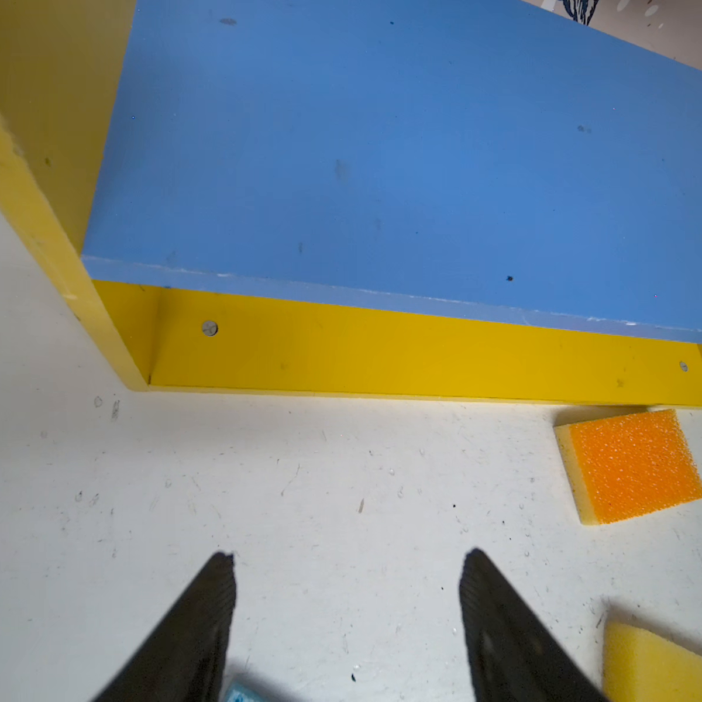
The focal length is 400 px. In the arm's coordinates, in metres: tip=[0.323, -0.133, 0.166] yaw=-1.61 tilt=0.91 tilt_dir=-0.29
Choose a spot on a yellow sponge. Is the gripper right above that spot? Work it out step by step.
Yellow sponge: pixel (654, 671)
Going straight down, the gripper lands at: (263, 541)
Offset right in the picture ≈ 0.247 m
Offset up in the picture ≈ -0.072 m
Picture right, in the arm's axes = (cos(yaw), sin(yaw)) = (cos(-1.61), sin(-1.61)) = (-0.039, -0.999)
Picture up, in the arm's axes = (-sin(yaw), cos(yaw)) = (0.999, -0.039)
Move = offset right × picture right + offset up × picture up = 0.247 × (-0.039, -0.999) + (-0.072) × (0.999, -0.039) = (-0.082, -0.244) m
Goal = tip + move = (0.323, -0.133) + (-0.082, -0.244) = (0.241, -0.377) m
Length of the move = √((-0.082)² + (-0.244)²) = 0.257 m
Lined up (within 0.02 m)? 0.257 ≥ 0.02, so no
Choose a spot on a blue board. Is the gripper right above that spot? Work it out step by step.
Blue board: pixel (467, 159)
Going straight down, the gripper lands at: (263, 541)
Offset right in the picture ≈ 0.059 m
Offset up in the picture ≈ 0.148 m
Picture right, in the arm's axes = (cos(yaw), sin(yaw)) = (cos(-1.61), sin(-1.61)) = (-0.039, -0.999)
Picture up, in the arm's axes = (-sin(yaw), cos(yaw)) = (0.999, -0.039)
Move = offset right × picture right + offset up × picture up = 0.059 × (-0.039, -0.999) + 0.148 × (0.999, -0.039) = (0.146, -0.065) m
Goal = tip + move = (0.323, -0.133) + (0.146, -0.065) = (0.469, -0.198) m
Length of the move = √(0.146² + (-0.065)²) = 0.160 m
Lined up (within 0.02 m)? 0.160 ≥ 0.02, so no
